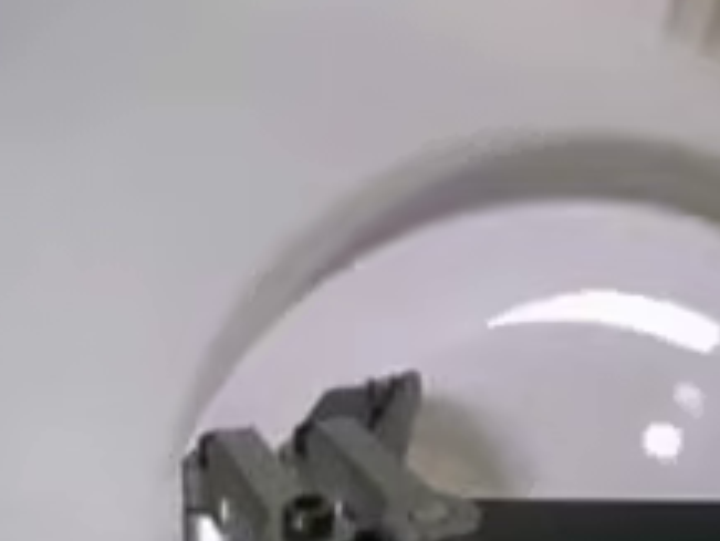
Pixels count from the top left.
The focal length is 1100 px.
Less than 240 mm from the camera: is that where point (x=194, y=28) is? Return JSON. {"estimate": false}
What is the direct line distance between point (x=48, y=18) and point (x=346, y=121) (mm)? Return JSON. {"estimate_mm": 123}
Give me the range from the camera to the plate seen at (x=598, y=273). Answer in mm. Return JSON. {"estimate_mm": 419}
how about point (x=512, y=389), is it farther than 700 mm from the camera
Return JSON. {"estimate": false}
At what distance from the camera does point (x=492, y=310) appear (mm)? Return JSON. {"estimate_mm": 429}
